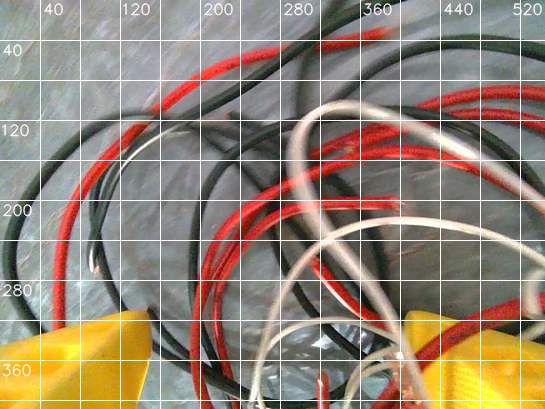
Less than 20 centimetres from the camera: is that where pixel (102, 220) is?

Yes.

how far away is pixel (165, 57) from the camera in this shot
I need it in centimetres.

11.4 centimetres.

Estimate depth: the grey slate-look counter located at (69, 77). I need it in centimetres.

12.8 centimetres.

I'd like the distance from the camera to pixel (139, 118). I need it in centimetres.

12.0 centimetres.

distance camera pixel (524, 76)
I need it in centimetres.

8.5 centimetres.

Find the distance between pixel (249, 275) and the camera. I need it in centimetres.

11.9 centimetres.

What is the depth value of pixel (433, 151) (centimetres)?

9.1 centimetres.

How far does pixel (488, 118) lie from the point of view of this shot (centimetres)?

8.8 centimetres.

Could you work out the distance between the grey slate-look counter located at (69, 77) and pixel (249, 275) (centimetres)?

10.3 centimetres.

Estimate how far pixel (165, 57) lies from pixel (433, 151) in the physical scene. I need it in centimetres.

9.2 centimetres.

